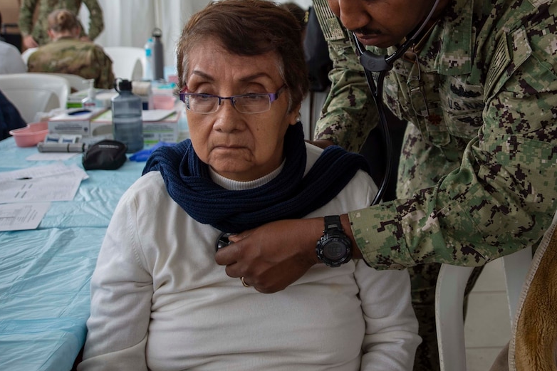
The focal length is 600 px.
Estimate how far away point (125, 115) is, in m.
2.39
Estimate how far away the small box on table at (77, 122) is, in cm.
246.7
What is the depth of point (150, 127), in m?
2.46
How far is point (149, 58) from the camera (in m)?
4.21
